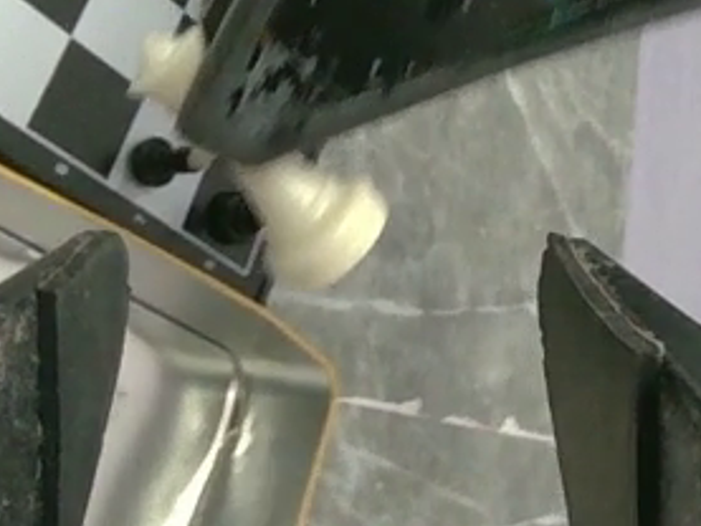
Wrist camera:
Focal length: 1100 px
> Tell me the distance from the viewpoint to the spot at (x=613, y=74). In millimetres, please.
596mm
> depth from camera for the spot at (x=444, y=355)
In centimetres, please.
48.2cm
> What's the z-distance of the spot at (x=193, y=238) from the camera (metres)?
0.356m
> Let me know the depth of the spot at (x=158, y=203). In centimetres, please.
34.5cm
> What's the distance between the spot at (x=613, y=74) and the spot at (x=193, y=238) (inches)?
12.7in
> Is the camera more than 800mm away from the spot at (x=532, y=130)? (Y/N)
N
